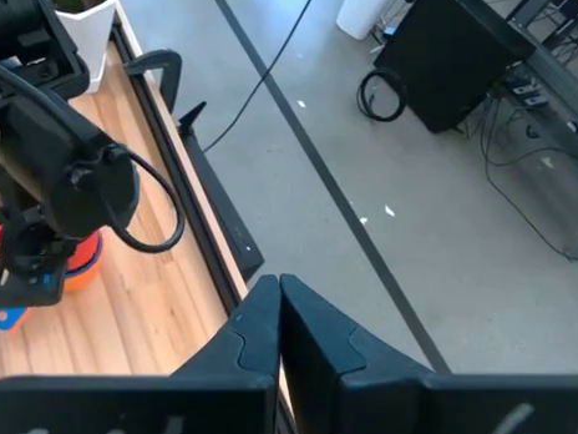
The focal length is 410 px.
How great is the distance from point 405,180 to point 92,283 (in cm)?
197.2

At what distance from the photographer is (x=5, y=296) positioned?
0.267 m

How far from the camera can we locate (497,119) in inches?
113.95

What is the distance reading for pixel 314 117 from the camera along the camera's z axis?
2187 millimetres

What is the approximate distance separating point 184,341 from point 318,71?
2.222 m

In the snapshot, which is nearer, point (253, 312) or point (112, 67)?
point (253, 312)

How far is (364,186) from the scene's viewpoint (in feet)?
6.757

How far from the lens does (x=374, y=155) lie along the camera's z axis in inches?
87.43

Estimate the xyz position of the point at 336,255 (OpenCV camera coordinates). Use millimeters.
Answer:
(200, 163, 1760)

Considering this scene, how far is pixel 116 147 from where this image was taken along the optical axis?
22.4cm

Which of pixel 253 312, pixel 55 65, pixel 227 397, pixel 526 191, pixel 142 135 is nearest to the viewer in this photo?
pixel 227 397

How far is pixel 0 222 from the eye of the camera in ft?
0.965

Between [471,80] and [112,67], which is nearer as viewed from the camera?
[112,67]

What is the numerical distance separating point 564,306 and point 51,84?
2.555 metres

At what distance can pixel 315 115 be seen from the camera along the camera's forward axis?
2.204m

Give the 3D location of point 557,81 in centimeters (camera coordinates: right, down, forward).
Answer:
(140.9, -71.5, 229.0)

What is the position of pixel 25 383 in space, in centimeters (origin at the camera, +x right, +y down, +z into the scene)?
(-2.2, 1.4, 3.1)

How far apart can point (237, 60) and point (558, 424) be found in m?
2.349

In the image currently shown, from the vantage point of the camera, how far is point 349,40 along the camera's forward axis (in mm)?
2748

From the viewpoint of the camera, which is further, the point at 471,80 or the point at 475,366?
the point at 471,80

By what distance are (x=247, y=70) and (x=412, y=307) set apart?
1.462 metres

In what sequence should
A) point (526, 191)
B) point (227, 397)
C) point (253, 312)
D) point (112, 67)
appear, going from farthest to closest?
1. point (526, 191)
2. point (112, 67)
3. point (253, 312)
4. point (227, 397)

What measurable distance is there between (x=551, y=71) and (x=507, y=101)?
56.7 cm
